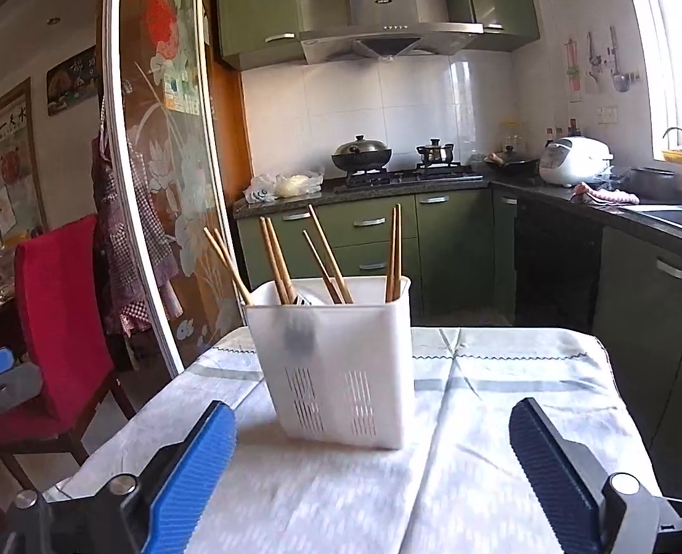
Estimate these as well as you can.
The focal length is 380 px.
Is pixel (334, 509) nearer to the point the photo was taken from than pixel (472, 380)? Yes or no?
Yes
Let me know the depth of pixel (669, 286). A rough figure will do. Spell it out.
Sixty-five centimetres
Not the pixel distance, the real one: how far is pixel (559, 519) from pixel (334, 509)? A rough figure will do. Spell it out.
Twenty-six centimetres
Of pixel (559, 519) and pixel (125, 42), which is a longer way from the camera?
Pixel (125, 42)
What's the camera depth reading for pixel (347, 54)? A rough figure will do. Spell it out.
One hundred ninety-four centimetres
